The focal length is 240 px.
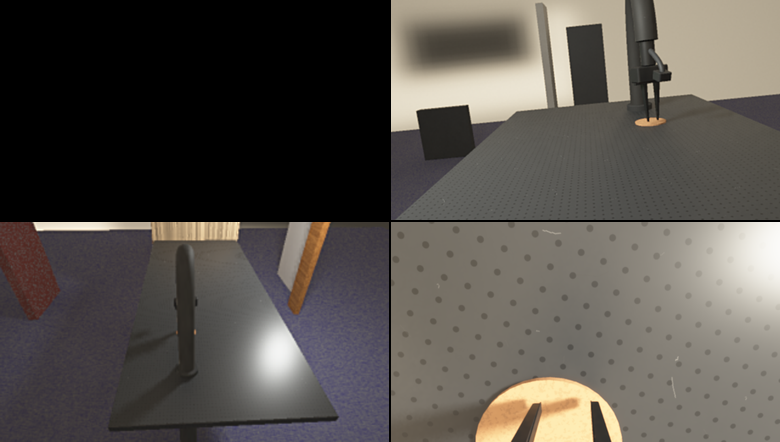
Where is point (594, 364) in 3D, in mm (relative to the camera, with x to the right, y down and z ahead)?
(5, 19, 138)

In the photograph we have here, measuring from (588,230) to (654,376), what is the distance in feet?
0.294

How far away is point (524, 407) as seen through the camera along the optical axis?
0.138m

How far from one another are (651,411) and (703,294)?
0.247 ft

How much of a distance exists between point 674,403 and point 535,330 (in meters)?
0.094

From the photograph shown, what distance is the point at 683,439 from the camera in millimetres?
150

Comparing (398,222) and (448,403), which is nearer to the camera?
(398,222)

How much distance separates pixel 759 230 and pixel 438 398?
20.1 cm

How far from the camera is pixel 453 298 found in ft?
0.419

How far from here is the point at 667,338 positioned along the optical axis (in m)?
0.135

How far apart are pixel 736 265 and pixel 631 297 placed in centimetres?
5.8

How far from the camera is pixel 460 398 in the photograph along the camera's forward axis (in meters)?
0.141

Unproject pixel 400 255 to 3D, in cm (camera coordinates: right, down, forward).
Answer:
(-9.6, -4.0, 12.2)

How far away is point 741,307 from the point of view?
0.434ft

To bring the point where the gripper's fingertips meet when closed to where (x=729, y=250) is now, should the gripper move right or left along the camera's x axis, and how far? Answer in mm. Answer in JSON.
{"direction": "right", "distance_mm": 87}

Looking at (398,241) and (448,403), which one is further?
(448,403)

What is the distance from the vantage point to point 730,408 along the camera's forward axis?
0.480ft

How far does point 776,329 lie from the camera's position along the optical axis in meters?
0.136

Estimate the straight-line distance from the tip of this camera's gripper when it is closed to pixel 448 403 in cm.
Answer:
7.2

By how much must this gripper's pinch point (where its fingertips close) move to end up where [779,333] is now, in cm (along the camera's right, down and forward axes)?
(12.3, -4.0, 0.6)

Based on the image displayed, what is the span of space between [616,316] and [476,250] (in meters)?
0.082

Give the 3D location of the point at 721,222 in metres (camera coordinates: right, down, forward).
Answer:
(0.070, -0.056, 0.122)

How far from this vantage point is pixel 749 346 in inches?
5.41
